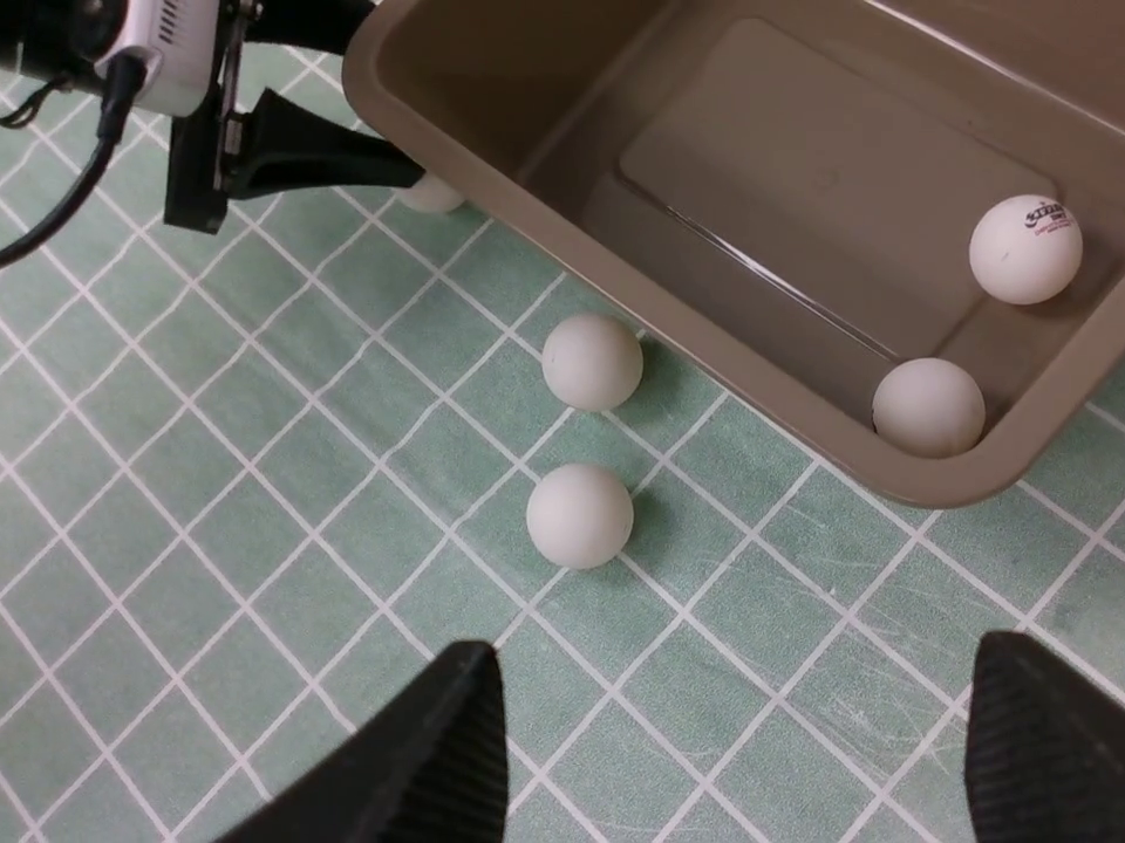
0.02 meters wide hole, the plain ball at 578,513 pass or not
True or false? False.
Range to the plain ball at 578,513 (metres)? 0.387 meters.
